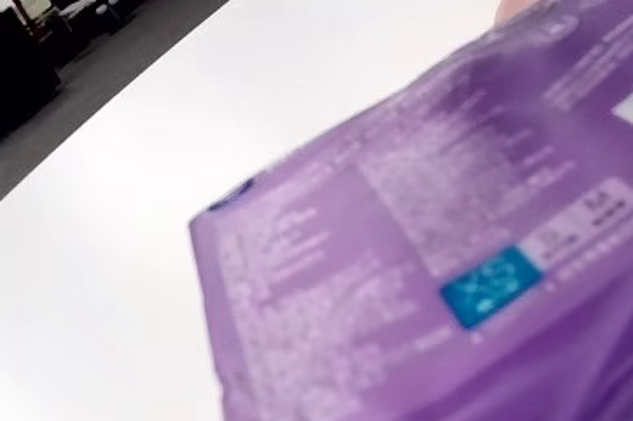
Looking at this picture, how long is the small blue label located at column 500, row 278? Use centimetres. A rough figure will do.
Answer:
At full length, the small blue label located at column 500, row 278 measures close to 1 cm.
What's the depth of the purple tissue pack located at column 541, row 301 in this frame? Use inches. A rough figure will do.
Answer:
From the viewpoint of this photo, the purple tissue pack located at column 541, row 301 is 3 in away.
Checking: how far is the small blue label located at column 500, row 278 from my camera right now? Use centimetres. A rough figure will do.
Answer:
The estimated depth of the small blue label located at column 500, row 278 from the camera is 9 cm.
